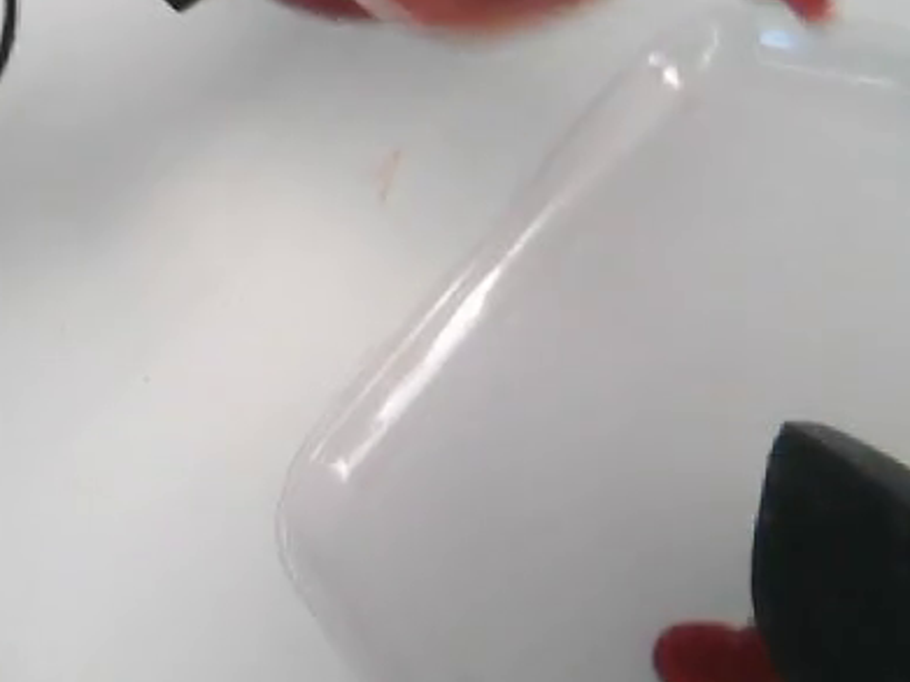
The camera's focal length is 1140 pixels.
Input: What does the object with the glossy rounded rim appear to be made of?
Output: It seems to be made of plastic.
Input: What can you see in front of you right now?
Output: A pale, shiny-edged tray-like object with rounded corners sits on a white surface, with blurry red shapes at the top and a dark gripper part with some red at the lower right.
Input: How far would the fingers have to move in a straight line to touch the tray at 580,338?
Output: 18.8 centimeters from the fingertips.
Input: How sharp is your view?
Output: Rather soft and blurry
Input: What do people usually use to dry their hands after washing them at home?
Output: A towel
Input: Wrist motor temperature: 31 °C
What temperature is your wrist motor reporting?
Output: The wrist motor is at 31 °C.
